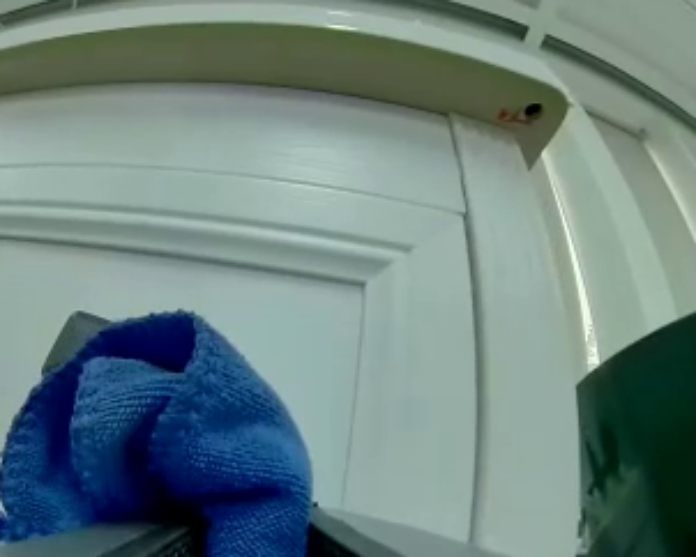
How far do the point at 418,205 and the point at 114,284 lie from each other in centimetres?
15.3

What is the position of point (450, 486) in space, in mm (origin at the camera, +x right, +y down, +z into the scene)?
(41, 74, 117)

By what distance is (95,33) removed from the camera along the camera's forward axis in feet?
0.593

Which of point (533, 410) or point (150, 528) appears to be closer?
point (150, 528)

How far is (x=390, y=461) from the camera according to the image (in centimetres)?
11.8

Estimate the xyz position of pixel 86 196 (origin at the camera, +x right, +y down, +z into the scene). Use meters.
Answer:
(-0.130, -0.047, 0.146)

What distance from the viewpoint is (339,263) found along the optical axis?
156 mm

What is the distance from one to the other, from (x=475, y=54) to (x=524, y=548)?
266 mm

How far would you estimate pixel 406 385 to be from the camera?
5.30 inches

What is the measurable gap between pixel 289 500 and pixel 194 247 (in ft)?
0.372

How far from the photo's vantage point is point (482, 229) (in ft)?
0.609

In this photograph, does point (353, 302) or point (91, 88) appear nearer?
point (353, 302)

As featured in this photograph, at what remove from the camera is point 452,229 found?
0.181 meters

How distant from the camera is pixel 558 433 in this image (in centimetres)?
13.6

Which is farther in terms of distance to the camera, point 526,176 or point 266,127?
point 526,176

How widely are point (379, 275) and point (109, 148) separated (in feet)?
0.551

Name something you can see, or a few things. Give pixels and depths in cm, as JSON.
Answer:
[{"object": "cloth", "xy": [192, 491], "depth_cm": 6.9}]

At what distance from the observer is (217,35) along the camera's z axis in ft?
0.648
